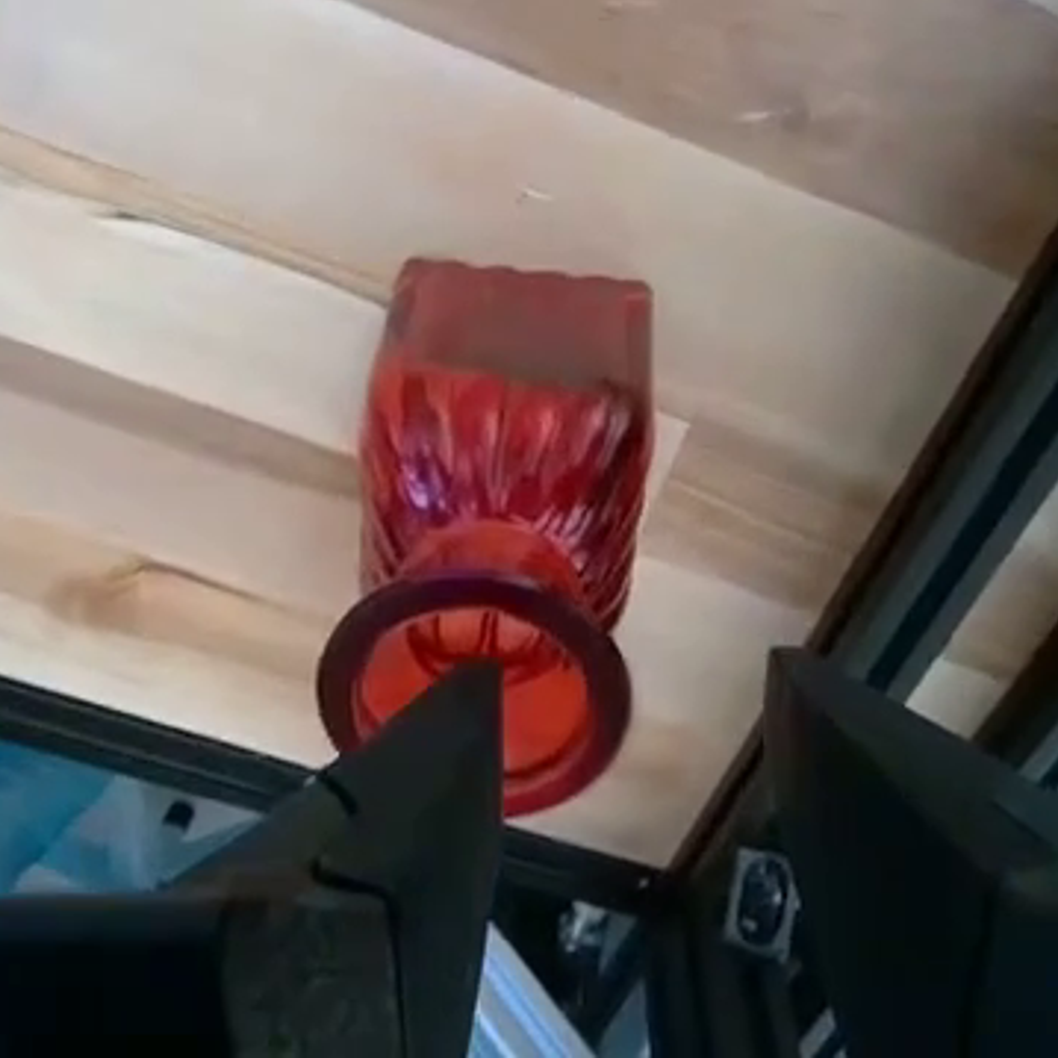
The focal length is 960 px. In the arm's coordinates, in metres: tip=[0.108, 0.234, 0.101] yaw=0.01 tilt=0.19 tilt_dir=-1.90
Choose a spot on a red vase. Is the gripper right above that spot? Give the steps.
Red vase: pixel (505, 455)
Spot straight below the gripper: (636, 525)
Gap right in the image ≈ -0.019 m
Gap up in the image ≈ 0.011 m
Image right, in the arm's axes = (cos(yaw), sin(yaw)) = (cos(0.01), sin(0.01)) = (1.000, 0.010)
Image up, in the arm's axes = (-sin(yaw), cos(yaw)) = (-0.010, 1.000)
Move = gap right * image right + gap up * image up = -0.019 * (1.000, 0.010) + 0.011 * (-0.010, 1.000) = (-0.019, 0.011) m
Target = tip + move = (0.108, 0.234) + (-0.019, 0.011) = (0.089, 0.245) m
Length of the move = sqrt((-0.019)^2 + 0.011^2) = 0.022 m
Lined up (within 0.02 m)? 0.022 >= 0.02, so no
